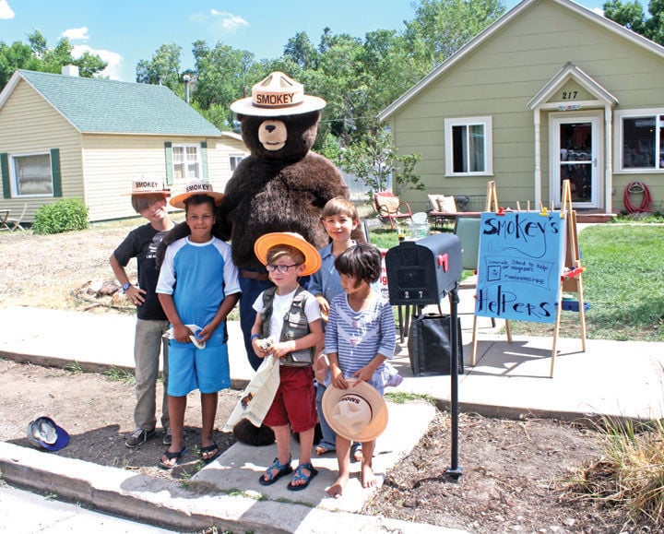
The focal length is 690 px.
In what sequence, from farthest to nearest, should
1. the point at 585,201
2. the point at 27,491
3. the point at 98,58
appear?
the point at 98,58
the point at 585,201
the point at 27,491

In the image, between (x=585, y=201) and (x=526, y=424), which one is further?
(x=585, y=201)

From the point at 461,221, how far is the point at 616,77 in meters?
9.81

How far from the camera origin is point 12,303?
9617mm

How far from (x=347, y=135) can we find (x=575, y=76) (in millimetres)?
30777

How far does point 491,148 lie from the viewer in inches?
640

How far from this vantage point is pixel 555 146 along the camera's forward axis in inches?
618

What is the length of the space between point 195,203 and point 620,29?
13529mm

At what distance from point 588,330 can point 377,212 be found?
379 inches

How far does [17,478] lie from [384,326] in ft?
8.50

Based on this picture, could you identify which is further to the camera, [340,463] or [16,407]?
[16,407]

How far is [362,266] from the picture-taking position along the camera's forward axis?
339cm

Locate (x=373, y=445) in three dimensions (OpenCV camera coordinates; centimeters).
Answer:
(23, 96, 369)

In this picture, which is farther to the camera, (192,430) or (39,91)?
(39,91)

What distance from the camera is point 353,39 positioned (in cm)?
7250

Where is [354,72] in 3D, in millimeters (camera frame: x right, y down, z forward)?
(1688, -14540, 51344)

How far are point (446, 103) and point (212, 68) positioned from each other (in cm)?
5893

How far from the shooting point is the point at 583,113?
607 inches

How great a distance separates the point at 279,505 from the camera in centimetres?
349

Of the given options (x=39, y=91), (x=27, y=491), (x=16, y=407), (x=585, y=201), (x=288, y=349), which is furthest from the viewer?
(x=39, y=91)

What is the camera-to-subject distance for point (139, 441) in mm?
4559

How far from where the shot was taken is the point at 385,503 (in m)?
3.51

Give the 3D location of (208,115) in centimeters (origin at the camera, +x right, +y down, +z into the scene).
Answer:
(-805, -988, 4491)
